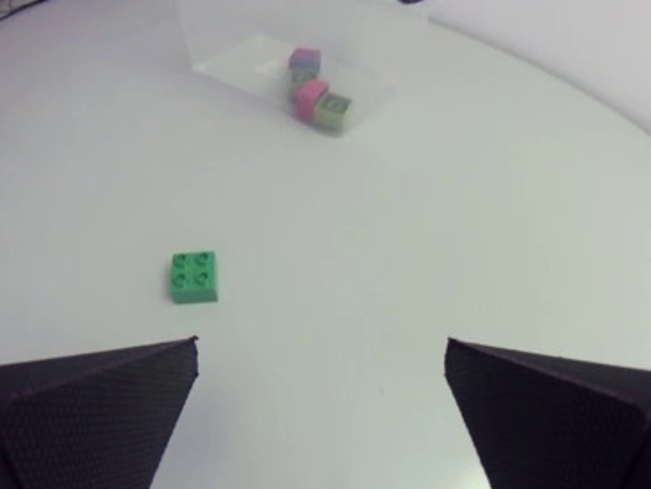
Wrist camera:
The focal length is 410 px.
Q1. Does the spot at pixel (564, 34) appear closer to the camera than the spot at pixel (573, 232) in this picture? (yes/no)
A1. No

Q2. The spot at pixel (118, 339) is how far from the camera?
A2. 255 millimeters

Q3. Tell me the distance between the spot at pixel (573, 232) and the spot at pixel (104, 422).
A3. 416 millimeters

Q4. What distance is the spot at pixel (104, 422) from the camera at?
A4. 60 millimeters

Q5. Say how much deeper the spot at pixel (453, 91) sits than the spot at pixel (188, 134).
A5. 93 millimeters

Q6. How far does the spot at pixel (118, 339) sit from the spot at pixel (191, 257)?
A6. 81 millimeters

